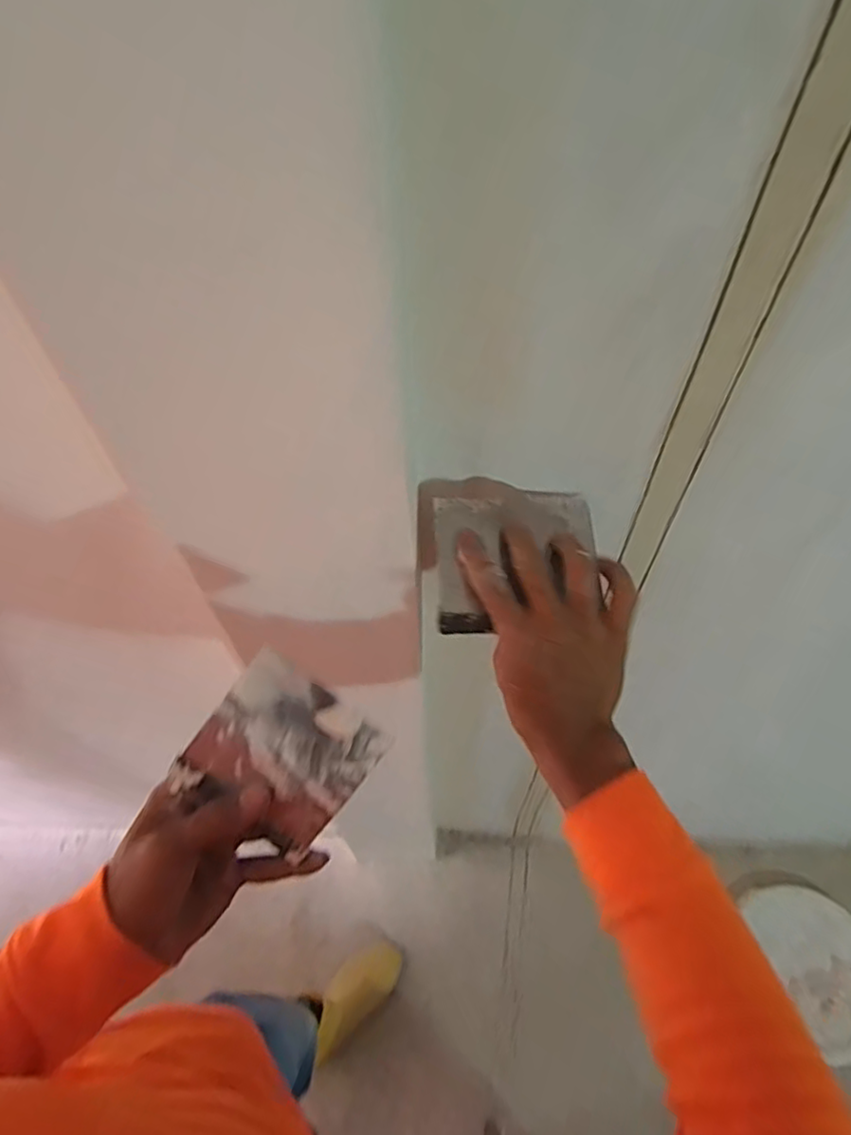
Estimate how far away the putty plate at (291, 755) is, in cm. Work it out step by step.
Edge pixels: (295, 670), (187, 810)
Physical size: about 10.9 cm
Size in the image = sqrt((295 - 187)^2 + (810 - 670)^2) = 177 px
Focal length: about 640 px
Distance from the camera = focal length * physical size / size in the image = 640 * 10.9 / 177 = 39.4 cm
